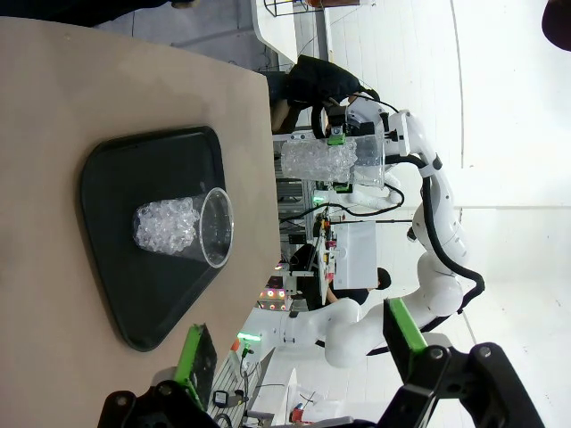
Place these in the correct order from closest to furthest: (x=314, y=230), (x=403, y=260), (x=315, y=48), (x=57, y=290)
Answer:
(x=57, y=290) → (x=314, y=230) → (x=315, y=48) → (x=403, y=260)

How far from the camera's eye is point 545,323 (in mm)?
2942

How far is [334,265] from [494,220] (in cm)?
243.1

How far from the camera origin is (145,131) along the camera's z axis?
37.8 centimetres

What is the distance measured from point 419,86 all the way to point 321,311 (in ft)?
11.26

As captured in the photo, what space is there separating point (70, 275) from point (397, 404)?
1.043ft

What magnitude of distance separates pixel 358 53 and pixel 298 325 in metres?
3.62

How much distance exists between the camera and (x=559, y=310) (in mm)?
3028

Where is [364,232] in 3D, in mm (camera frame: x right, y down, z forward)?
(642, 5, 2856)

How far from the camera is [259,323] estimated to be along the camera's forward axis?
0.97 metres

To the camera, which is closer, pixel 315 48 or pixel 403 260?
pixel 315 48

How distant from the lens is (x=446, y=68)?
321.5cm

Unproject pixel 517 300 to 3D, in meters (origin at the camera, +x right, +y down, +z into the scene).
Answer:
(2.947, 0.897, 3.449)

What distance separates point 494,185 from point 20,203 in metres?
4.33

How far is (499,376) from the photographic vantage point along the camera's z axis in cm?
8.1

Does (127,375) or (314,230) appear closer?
(127,375)

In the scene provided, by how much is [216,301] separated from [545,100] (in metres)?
4.42

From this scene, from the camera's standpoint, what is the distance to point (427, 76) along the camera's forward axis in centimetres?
332.8

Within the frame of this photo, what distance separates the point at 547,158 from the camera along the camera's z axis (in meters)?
3.14

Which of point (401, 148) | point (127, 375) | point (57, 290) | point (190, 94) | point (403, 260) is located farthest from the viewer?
point (403, 260)

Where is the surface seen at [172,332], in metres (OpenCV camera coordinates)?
(-0.187, 0.155, 0.458)

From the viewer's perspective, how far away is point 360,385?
2.95m

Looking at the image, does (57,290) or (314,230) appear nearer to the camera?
(57,290)
